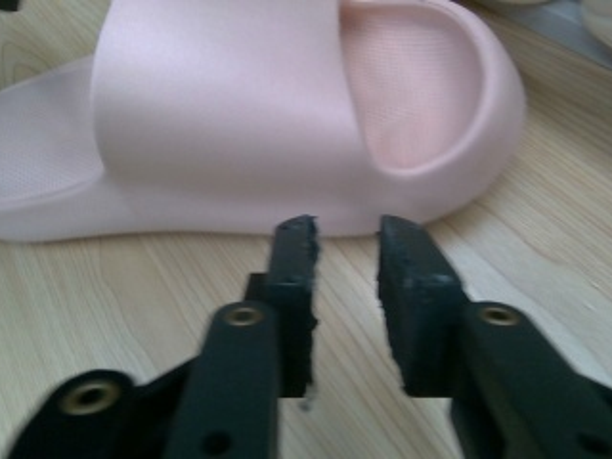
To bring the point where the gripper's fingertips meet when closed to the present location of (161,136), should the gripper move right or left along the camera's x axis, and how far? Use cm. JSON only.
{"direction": "left", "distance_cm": 5.9}

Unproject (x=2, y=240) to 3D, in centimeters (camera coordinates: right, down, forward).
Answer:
(-15.0, 0.5, 20.7)

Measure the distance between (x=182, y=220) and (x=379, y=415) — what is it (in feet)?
0.347

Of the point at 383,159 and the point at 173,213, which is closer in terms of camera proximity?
the point at 383,159

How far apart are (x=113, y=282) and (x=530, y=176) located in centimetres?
17.8

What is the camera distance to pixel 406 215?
0.141m

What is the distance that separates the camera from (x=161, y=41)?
13.4 centimetres

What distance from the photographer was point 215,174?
145mm

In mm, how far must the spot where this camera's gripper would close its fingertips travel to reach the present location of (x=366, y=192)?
34

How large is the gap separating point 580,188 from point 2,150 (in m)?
0.268

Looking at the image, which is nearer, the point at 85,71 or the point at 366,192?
the point at 366,192

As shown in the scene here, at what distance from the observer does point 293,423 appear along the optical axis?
143mm

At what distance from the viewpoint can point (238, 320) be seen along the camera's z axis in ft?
0.238

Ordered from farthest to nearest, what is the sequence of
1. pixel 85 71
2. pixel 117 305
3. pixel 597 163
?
pixel 85 71, pixel 117 305, pixel 597 163

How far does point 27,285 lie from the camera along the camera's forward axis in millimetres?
195

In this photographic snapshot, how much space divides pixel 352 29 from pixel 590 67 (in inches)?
3.96

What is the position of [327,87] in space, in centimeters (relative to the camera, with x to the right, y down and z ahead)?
(0.7, -4.4, 12.8)

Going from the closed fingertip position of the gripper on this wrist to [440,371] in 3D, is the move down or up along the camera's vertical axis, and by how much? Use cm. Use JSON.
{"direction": "down", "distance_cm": 2.1}

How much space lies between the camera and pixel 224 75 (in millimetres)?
130

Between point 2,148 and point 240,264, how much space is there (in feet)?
0.491

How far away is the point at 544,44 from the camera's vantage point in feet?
0.587

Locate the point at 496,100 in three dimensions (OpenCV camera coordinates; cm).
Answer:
(5.9, -4.0, 12.7)

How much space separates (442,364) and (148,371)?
0.126 m

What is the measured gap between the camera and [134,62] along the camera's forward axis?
0.438ft

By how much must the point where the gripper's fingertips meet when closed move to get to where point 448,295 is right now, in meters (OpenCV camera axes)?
(0.015, 0.005, -0.038)

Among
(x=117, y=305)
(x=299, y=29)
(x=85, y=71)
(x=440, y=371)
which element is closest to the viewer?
(x=440, y=371)

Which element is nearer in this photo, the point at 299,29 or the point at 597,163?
the point at 299,29
